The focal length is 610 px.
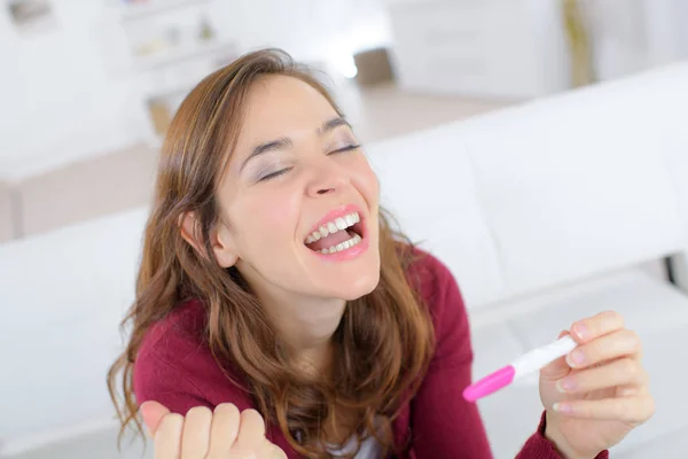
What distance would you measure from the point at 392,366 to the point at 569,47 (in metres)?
3.13

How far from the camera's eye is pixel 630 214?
4.44 feet

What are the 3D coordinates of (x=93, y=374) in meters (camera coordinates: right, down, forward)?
(-0.55, 0.32, 1.34)

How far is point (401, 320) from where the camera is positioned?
1.06m

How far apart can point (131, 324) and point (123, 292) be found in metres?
0.08

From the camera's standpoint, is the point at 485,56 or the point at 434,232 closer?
the point at 434,232

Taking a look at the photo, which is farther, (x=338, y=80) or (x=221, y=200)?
(x=338, y=80)

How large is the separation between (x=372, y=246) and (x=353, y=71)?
195 inches

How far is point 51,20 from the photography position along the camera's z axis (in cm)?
503

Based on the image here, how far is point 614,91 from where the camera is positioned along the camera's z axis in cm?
135

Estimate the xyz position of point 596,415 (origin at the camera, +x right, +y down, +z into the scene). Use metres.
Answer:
(0.29, 0.21, 0.70)

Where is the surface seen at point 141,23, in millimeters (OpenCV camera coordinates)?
(-1688, -1716, 5113)

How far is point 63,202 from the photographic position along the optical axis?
13.9ft

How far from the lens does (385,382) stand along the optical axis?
1.04 m

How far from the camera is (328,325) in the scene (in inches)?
39.1

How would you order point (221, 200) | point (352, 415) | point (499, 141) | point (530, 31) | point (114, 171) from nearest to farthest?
point (221, 200), point (352, 415), point (499, 141), point (530, 31), point (114, 171)

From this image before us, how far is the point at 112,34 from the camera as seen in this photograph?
16.9ft

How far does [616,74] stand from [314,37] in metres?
2.87

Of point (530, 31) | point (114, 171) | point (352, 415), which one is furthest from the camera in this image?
point (114, 171)

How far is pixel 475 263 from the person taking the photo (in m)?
1.37

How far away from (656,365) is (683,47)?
209 cm

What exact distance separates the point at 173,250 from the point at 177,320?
0.11 metres

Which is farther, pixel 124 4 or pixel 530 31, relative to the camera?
pixel 124 4
